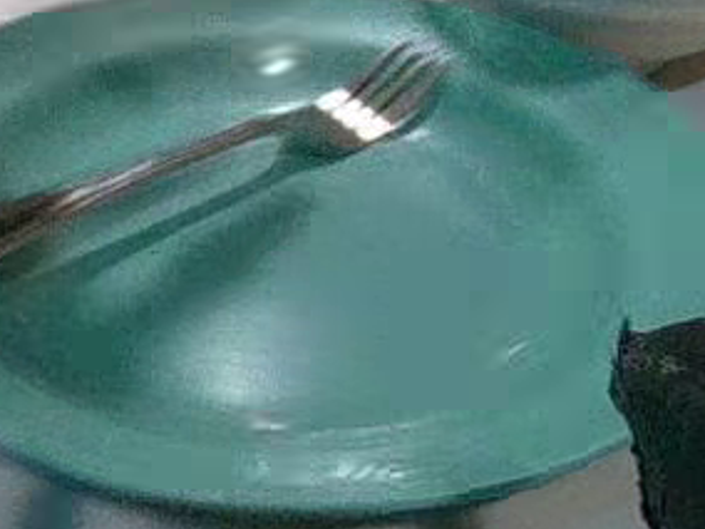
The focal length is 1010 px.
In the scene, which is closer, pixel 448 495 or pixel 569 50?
pixel 448 495

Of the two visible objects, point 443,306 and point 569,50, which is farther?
point 569,50

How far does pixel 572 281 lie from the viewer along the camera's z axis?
0.834ft

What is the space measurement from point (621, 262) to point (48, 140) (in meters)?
0.159

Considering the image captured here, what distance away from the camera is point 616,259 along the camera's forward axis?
25.7 centimetres

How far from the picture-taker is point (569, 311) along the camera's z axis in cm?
24.4

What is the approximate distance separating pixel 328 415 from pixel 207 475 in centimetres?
4.3

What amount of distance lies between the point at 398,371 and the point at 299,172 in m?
0.084

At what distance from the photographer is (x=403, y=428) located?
0.701 feet

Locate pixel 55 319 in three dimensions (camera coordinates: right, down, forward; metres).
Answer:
(-0.072, 0.013, 0.237)

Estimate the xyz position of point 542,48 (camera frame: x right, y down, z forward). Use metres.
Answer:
(0.058, -0.067, 0.322)

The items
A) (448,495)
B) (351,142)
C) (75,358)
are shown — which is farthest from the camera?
(351,142)

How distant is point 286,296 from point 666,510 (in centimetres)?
16.3

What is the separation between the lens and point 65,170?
28.0 cm

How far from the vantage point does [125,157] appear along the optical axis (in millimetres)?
291

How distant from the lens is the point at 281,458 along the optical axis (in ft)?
0.640

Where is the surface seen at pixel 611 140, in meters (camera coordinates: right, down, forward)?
(0.072, -0.035, 0.294)

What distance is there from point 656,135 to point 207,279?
13.1 cm

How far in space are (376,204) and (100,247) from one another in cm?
7.8

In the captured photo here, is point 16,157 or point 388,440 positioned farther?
point 16,157

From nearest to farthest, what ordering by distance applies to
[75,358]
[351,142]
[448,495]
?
[448,495]
[75,358]
[351,142]

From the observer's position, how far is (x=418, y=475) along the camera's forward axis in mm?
190

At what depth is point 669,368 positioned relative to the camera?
0.311ft
